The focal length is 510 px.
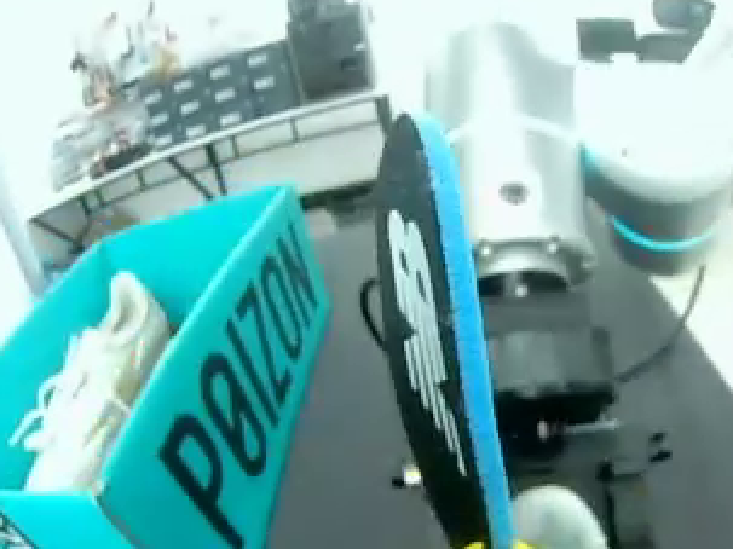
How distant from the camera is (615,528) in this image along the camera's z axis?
20.8 centimetres

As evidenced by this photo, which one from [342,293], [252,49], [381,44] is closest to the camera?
[342,293]

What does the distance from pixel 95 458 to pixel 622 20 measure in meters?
2.817

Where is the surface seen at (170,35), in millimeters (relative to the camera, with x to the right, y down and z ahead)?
(-1231, -1420, 2648)

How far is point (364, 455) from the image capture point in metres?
0.395

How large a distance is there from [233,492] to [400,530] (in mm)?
120

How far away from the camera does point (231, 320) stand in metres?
0.377

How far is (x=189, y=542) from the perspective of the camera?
26.1cm

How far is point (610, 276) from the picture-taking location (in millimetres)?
530

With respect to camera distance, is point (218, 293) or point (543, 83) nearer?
point (543, 83)

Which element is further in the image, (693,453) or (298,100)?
(298,100)

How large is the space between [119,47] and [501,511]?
3.438m

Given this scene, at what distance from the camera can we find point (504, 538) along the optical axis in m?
0.101

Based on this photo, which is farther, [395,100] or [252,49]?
[395,100]

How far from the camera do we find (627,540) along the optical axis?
0.203 m

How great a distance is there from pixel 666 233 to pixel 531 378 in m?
0.188

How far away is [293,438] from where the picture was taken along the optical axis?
1.419 ft

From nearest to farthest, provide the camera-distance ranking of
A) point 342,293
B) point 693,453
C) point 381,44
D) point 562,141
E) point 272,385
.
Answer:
point 562,141
point 693,453
point 272,385
point 342,293
point 381,44

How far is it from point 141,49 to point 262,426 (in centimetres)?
309.6

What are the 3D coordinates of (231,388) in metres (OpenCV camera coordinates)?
(-0.101, 0.078, 0.357)

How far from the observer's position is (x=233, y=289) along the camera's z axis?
0.387 metres

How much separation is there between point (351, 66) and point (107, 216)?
197.6cm

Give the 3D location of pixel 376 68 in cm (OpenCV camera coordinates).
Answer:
(-0.1, -105.5, 249.1)
